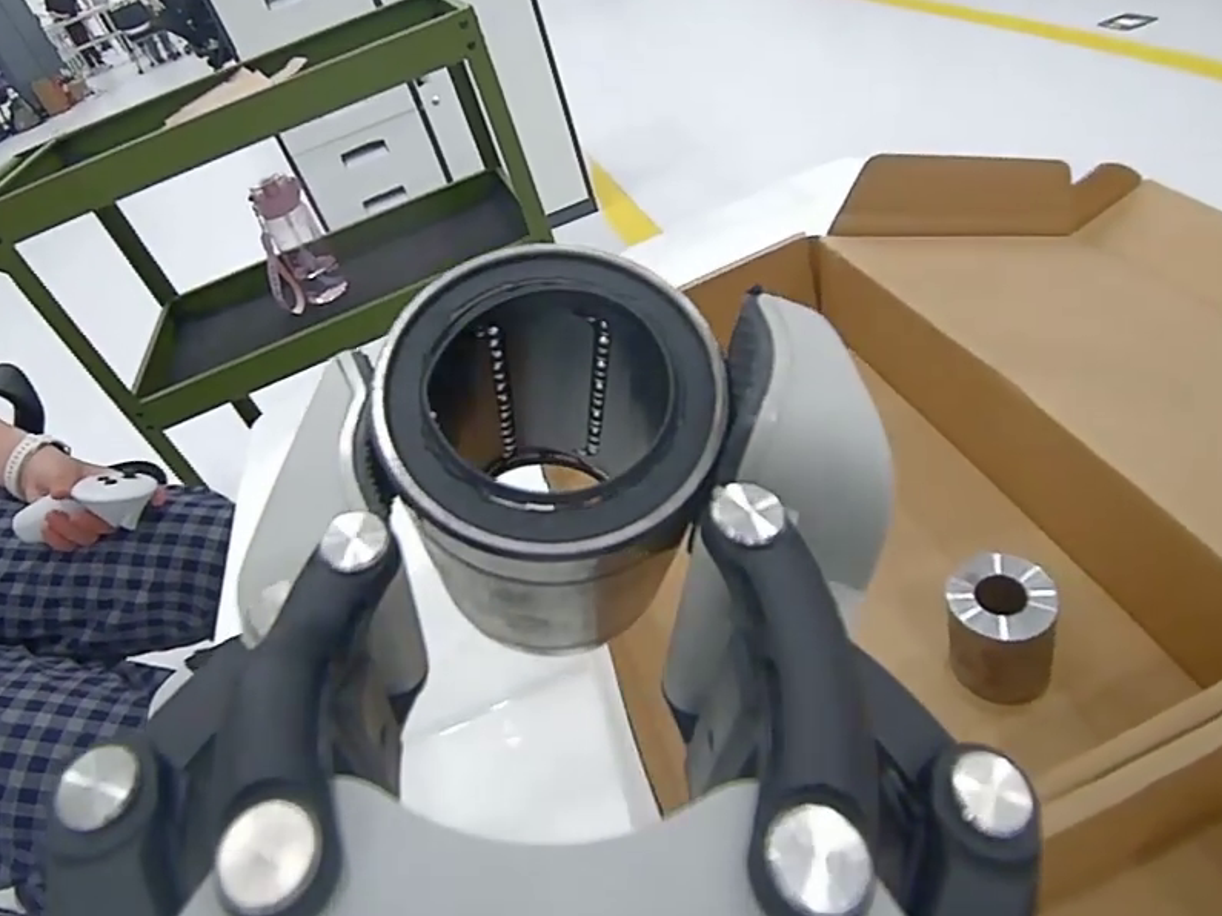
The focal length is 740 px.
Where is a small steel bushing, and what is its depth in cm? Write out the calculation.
Position in the image: (1002, 624)
Opposite edges: (947, 627), (1056, 627)
Size in pixels = 1056 − 947 = 109 px
Actual size ≈ 3.7 cm
Distance from the camera = focal length × actual size / size in pixels = 740 × 3.7 / 109 = 25.1 cm
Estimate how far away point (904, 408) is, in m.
0.413
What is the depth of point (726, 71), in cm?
262.1
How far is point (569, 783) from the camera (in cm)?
32.6
